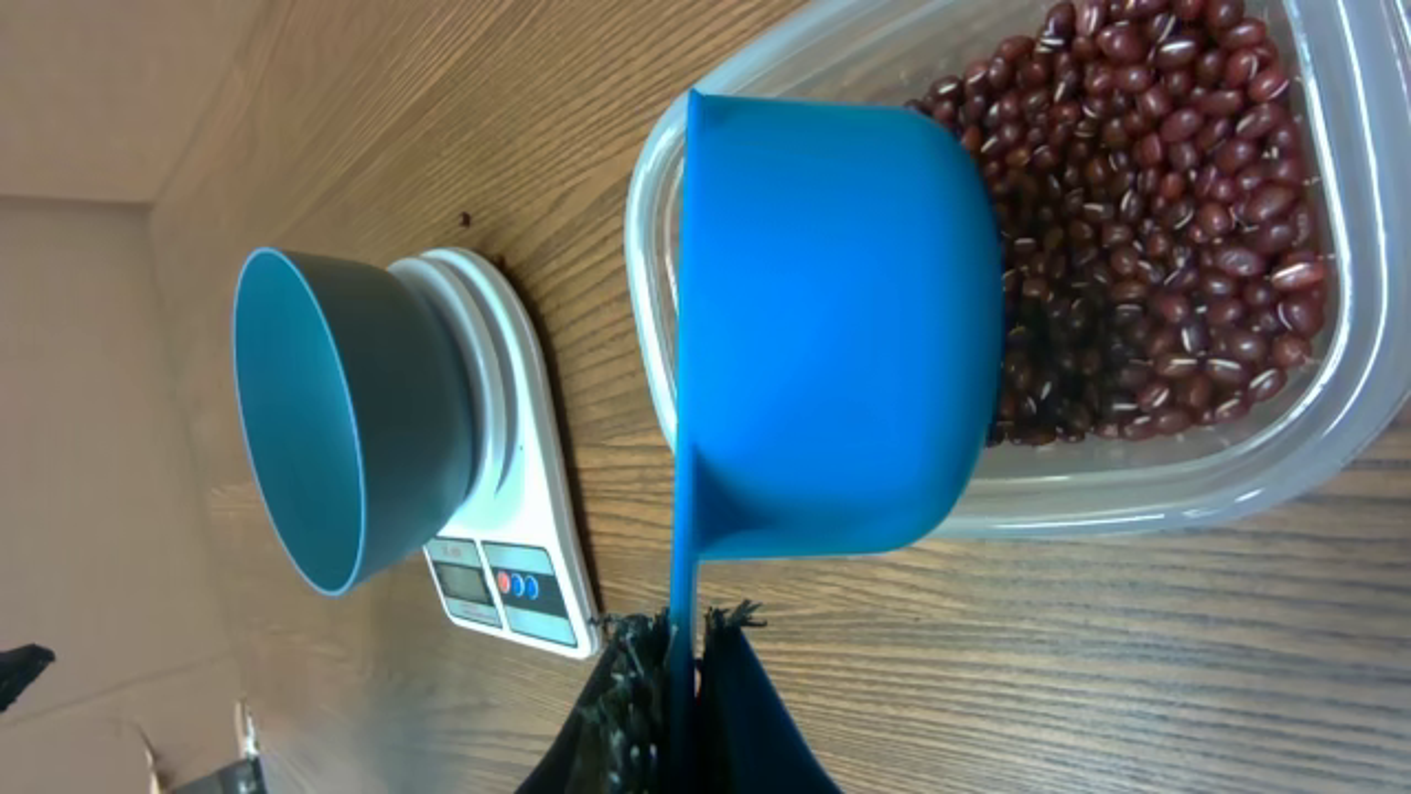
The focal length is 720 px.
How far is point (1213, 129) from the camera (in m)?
0.14
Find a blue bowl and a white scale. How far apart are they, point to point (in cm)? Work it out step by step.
Blue bowl: at (349, 373), depth: about 28.1 cm
White scale: at (501, 554), depth: about 38.5 cm
Difference in the image plane: about 10.0 cm
Depth difference = 38.5 - 28.1 = 10.4 cm
Straight-line distance = sqrt(difference in the image plane^2 + depth difference^2) = sqrt(10.0^2 + 10.4^2) = 14.4 cm
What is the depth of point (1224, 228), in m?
0.14
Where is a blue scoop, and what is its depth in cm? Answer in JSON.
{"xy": [841, 331], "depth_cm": 9.6}
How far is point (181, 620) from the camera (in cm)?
93.8
